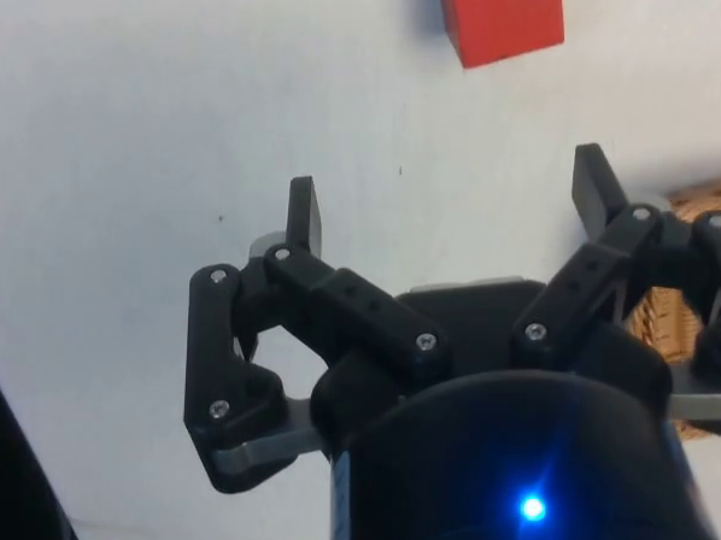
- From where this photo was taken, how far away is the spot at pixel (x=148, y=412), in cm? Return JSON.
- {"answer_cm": 54.9}
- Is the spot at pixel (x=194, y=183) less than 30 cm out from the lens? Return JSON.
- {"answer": false}
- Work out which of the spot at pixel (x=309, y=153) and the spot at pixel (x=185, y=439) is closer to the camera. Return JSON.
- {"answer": "spot at pixel (x=309, y=153)"}
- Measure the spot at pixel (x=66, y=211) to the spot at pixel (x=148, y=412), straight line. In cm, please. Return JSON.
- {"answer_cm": 18.0}
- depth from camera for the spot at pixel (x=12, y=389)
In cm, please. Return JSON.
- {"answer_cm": 52.4}
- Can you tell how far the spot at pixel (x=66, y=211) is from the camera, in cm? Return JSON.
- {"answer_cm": 43.9}
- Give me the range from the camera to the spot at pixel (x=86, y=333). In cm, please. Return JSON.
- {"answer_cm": 49.7}
